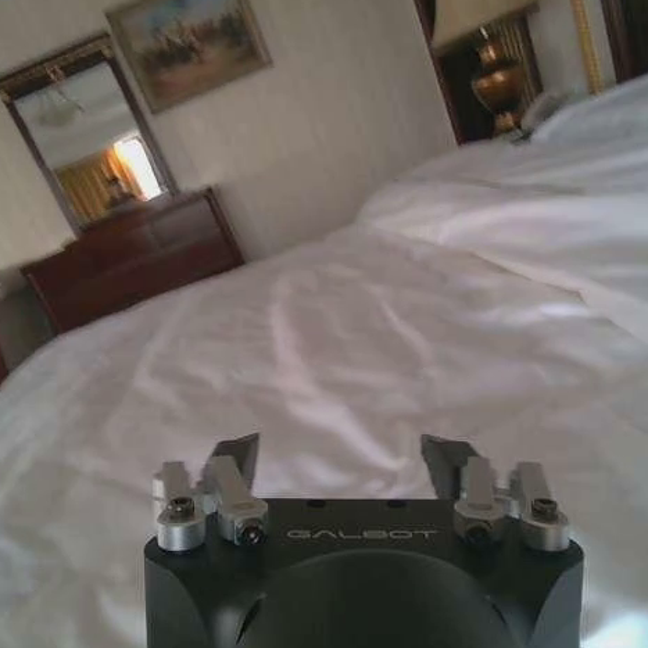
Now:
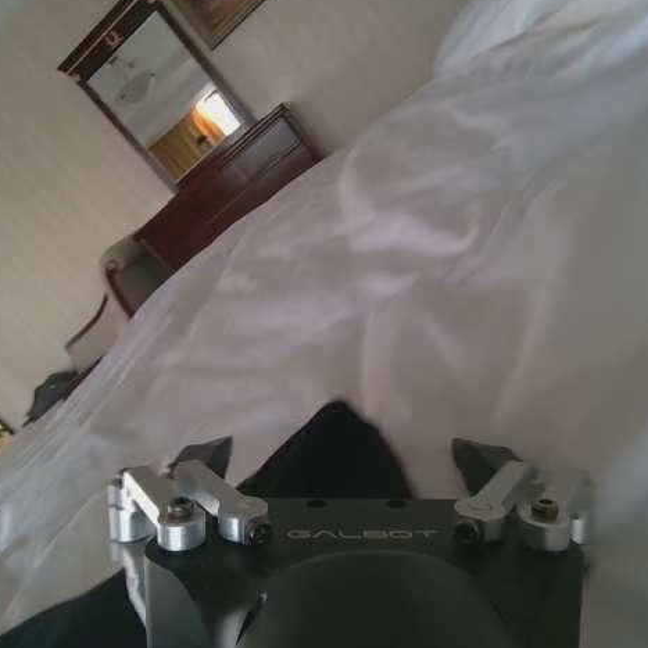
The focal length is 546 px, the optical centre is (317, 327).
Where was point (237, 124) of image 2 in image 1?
[159, 187]
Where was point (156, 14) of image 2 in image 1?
[105, 65]
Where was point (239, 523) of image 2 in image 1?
moved
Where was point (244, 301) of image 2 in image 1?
[177, 428]
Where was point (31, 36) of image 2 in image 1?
out of view
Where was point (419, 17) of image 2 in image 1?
[348, 148]
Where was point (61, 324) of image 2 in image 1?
out of view
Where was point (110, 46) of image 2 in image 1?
[49, 78]
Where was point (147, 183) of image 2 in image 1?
[48, 216]
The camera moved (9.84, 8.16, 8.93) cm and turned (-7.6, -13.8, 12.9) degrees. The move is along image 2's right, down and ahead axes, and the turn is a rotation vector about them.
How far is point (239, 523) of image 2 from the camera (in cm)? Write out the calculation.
Match in image 1: it moved, so can't triangulate
Estimated depth ≈ 12.3 cm
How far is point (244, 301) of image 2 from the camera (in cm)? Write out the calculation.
Match in image 1: (177, 428)
Lens distortion: small
Without the rotation = (177, 428) rotated by (7.6, 13.8, -12.9) degrees = (329, 366)
Parallax in x = 329 - 244 = 85 px
Pixels from centre = 329 - 317 = 12 px
Depth = (focal length * move right - pixels from centre * move ahead) / parallax = (546 * 9.84 - 12 * 8.93) / 85 = (5372.64 - 107.16) / 85 = 5265.48 / 85 = 61.9 cm
